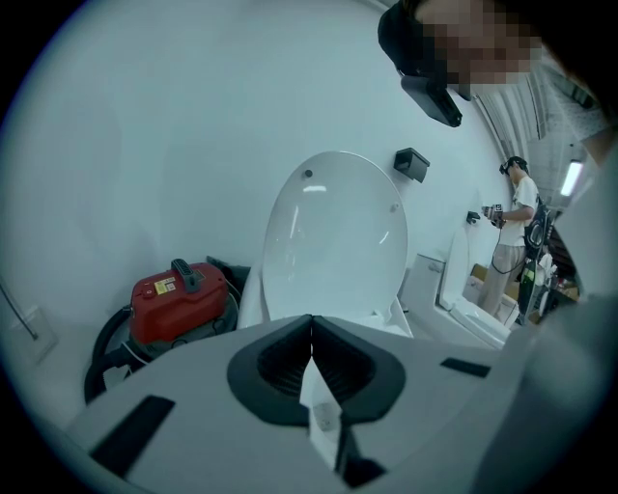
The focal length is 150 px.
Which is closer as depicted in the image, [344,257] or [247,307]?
[247,307]

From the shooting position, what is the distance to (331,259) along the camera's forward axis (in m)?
0.309

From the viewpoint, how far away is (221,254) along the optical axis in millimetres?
577

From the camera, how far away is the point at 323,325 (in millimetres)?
87

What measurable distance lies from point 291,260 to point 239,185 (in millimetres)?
445

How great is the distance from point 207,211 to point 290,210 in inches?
18.57

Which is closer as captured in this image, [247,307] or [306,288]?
[247,307]

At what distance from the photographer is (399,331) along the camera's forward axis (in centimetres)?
31.0

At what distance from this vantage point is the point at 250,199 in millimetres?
551

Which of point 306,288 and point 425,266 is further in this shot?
point 425,266

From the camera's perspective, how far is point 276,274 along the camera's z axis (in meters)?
0.260

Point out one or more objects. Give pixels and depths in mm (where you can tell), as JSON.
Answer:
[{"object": "thin white slip", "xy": [321, 410]}, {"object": "lid", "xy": [333, 241], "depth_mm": 308}, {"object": "red vacuum cleaner", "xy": [179, 294], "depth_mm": 263}]

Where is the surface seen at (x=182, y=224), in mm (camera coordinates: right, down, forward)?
(-546, -93, 499)

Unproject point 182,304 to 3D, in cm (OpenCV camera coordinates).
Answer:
(-29.4, 13.4, 25.7)

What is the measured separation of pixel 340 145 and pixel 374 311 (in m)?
0.663

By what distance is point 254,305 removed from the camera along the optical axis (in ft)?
0.776

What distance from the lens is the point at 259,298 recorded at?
0.813 feet

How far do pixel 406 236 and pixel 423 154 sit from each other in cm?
75.8
